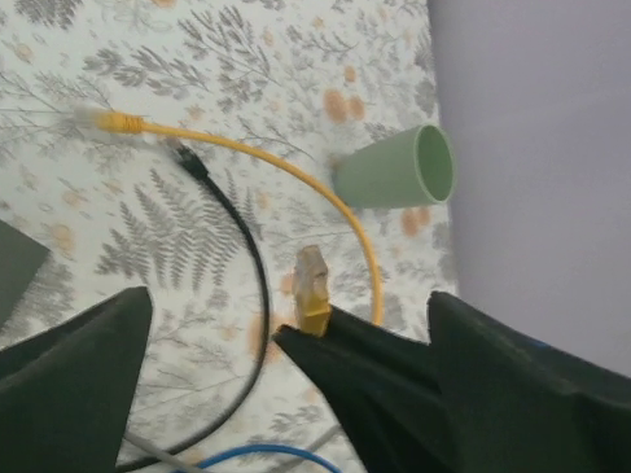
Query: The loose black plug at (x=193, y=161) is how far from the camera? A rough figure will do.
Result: approx. 39 centimeters
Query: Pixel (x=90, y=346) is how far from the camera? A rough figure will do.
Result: approx. 10 centimeters
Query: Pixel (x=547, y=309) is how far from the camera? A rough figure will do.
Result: approx. 69 centimeters
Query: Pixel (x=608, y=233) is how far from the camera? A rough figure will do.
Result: approx. 65 centimeters
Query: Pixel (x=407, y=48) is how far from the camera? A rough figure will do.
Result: approx. 70 centimeters
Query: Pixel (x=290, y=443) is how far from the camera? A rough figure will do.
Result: approx. 45 centimeters
